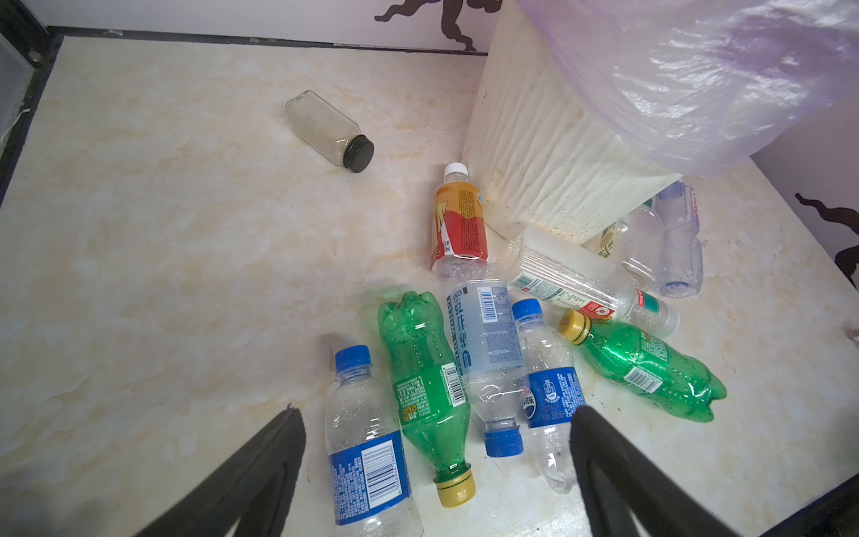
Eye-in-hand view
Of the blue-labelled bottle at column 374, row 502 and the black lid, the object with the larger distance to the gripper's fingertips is the black lid.
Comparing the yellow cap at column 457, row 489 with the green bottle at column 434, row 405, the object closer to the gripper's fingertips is the green bottle.
